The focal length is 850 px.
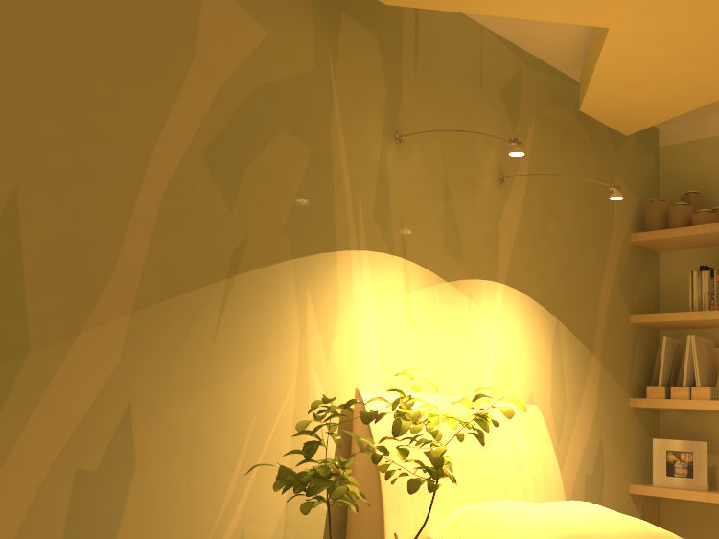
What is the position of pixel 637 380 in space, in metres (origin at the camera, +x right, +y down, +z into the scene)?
(1.34, 0.53, 4.14)

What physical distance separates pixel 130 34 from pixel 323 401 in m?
1.14

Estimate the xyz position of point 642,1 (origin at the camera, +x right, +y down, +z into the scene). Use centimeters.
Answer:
(90, -85, 274)

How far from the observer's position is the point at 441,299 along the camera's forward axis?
3.15 m

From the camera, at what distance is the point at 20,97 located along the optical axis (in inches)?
81.4

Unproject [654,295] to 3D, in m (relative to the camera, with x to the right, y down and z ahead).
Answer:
(1.49, 0.13, 4.34)

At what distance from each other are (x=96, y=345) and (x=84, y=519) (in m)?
0.43

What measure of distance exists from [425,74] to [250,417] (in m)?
1.48

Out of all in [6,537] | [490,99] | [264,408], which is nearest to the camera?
[6,537]

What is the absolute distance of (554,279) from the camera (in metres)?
3.70

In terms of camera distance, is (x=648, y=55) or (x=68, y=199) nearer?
(x=68, y=199)

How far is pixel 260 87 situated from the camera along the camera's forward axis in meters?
2.61

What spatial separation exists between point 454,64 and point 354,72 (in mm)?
577

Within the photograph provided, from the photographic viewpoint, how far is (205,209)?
7.98ft

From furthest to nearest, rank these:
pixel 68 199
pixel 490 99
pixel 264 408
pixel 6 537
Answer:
pixel 490 99 > pixel 264 408 > pixel 68 199 > pixel 6 537

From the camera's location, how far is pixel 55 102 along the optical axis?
2129 mm

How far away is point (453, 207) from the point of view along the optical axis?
128 inches

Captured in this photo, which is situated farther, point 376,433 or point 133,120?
point 376,433

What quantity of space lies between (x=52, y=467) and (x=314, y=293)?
0.98m

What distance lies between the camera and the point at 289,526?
2.55 metres

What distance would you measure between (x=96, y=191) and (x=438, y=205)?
1394 mm

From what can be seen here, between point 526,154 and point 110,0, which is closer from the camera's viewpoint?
point 110,0

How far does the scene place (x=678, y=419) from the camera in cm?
420
